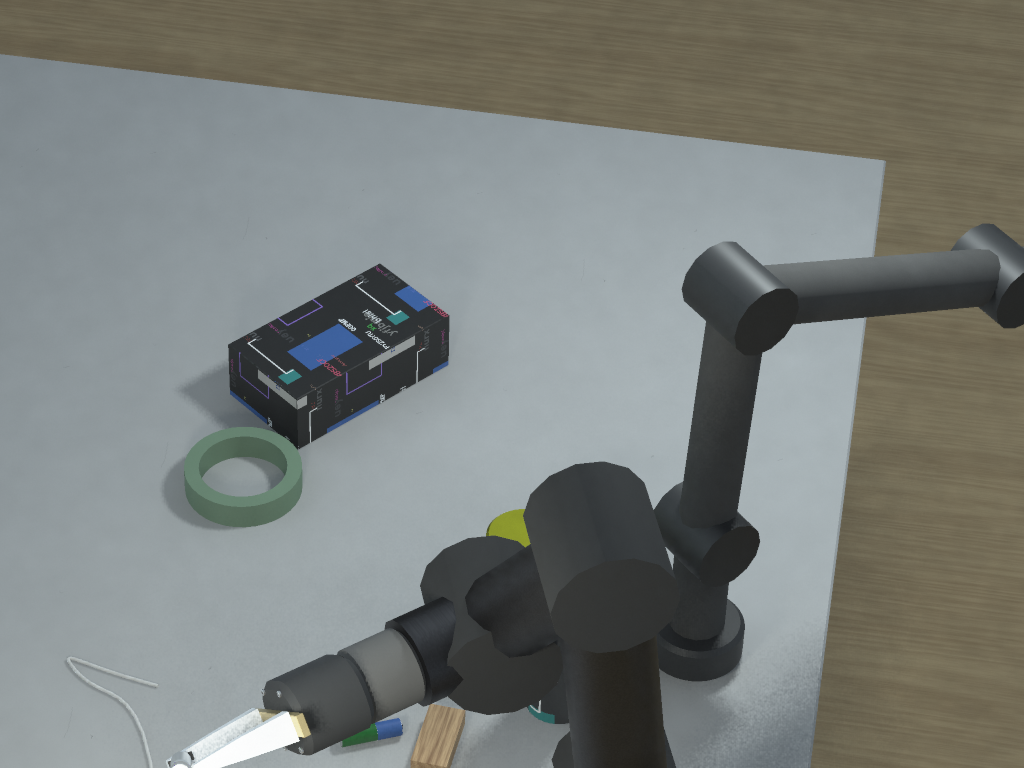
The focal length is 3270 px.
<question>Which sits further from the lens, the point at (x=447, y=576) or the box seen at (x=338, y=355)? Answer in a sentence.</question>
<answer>The box seen at (x=338, y=355) is farther.</answer>
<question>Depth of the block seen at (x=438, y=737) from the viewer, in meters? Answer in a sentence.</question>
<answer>Its depth is about 2.59 m.</answer>
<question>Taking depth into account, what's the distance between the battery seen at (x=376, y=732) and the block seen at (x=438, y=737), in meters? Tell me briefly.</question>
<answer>Somewhere around 0.05 m.</answer>
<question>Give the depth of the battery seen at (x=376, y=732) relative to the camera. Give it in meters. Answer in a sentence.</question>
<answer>The battery seen at (x=376, y=732) sits about 2.60 m away.</answer>
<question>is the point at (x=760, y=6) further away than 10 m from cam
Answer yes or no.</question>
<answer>no</answer>
